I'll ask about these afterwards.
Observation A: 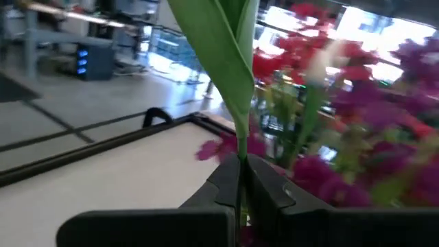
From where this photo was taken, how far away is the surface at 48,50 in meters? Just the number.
3.29

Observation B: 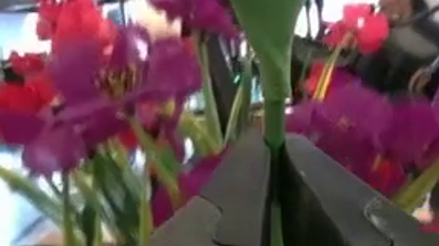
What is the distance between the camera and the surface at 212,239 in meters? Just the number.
0.06

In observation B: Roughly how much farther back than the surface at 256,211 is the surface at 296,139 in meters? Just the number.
0.03

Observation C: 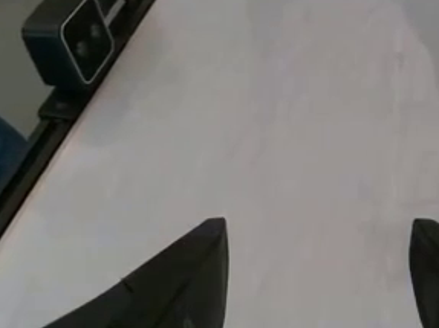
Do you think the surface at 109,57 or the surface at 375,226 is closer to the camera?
surface at 375,226

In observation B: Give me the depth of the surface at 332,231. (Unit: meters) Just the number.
0.07

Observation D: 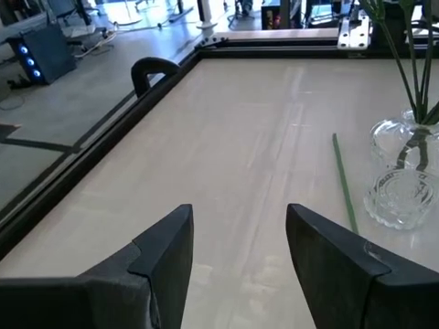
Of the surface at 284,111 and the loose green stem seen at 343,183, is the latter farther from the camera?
no

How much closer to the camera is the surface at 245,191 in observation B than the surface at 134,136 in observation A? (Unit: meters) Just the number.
0.50

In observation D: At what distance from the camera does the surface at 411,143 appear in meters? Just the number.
0.22

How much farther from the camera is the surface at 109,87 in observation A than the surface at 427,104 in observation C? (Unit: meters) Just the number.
3.05

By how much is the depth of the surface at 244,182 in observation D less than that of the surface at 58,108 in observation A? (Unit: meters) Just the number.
1.96

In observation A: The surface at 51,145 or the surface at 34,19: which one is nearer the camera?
surface at 51,145

